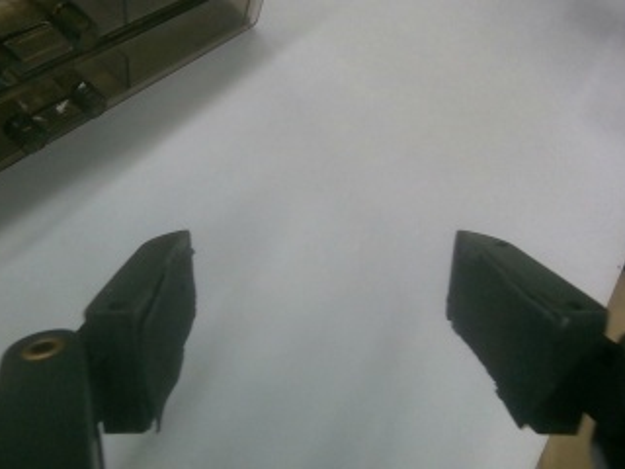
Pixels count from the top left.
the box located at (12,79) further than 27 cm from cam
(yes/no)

No.

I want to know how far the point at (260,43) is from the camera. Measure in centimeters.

Close to 21.5 cm.

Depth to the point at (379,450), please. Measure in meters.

It's about 0.158 m away.

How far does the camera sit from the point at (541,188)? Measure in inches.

9.8 in.

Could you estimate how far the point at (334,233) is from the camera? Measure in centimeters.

I'd say 18.8 cm.

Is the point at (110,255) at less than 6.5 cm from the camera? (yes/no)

No.

